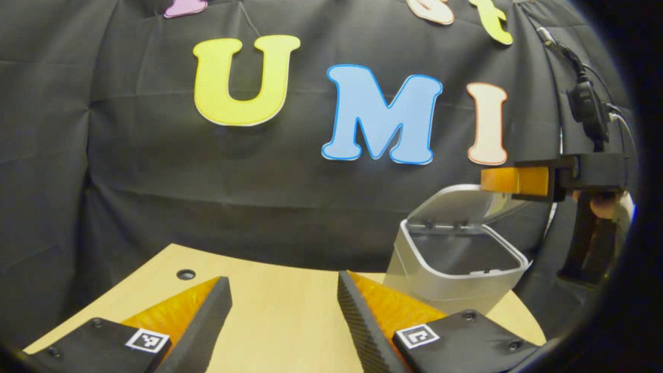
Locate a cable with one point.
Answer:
[572,57]

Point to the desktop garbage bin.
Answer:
(453,271)

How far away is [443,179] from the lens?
2.514 feet

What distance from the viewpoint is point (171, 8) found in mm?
505

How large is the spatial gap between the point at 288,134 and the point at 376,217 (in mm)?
410

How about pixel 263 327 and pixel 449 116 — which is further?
pixel 449 116

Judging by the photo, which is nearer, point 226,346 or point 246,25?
point 226,346

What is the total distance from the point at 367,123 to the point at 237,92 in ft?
1.361

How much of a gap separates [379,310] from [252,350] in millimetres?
422

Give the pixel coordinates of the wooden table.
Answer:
[280, 361]

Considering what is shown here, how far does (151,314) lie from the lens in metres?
0.073

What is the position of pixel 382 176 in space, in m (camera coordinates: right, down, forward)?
(0.163, -0.034, 0.742)

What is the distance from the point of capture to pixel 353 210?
2.488ft

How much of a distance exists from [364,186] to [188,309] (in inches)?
26.74

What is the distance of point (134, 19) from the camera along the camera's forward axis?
47.4 cm

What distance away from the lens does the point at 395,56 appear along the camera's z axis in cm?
65.5

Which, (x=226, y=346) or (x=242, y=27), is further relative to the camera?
(x=242, y=27)

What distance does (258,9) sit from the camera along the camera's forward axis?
57.0 centimetres

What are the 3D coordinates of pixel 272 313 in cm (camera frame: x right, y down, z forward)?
(-11.9, 33.9, 47.8)

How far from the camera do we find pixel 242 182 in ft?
2.285
